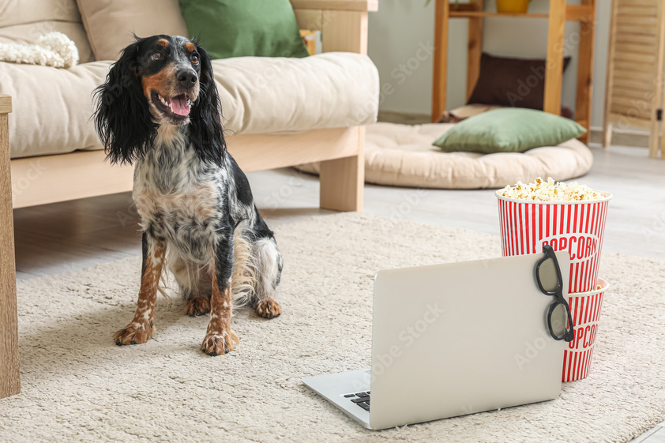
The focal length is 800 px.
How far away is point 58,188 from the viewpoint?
206 cm

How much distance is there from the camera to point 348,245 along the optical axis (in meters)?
2.45

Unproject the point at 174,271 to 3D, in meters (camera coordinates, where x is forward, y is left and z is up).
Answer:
(1.84, 0.36, -0.11)

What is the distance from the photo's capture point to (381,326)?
48.2 inches

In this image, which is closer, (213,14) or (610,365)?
(610,365)

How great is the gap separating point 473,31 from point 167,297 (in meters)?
3.60

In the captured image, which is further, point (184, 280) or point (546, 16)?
point (546, 16)

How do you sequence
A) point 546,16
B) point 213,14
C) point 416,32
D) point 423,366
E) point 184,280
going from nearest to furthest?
point 423,366 → point 184,280 → point 213,14 → point 546,16 → point 416,32

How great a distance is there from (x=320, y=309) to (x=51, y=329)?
595 mm

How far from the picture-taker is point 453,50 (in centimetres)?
508

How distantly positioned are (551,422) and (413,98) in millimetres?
4074

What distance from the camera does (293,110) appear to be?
2.50 meters

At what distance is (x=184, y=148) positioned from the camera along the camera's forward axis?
161 centimetres

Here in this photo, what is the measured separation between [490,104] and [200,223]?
10.7ft

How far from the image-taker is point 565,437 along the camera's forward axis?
49.9 inches

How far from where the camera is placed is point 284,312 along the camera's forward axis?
1.86 meters

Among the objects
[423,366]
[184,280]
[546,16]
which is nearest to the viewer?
[423,366]

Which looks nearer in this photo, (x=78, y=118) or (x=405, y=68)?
(x=78, y=118)

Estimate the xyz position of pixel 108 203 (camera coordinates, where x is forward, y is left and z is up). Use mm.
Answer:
(3081, 861, 70)

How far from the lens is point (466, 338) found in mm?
1297

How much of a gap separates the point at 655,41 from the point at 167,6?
2537 mm

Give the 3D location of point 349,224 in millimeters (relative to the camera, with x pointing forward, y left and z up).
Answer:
(2713, -58, -11)

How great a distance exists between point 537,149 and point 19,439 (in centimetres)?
277
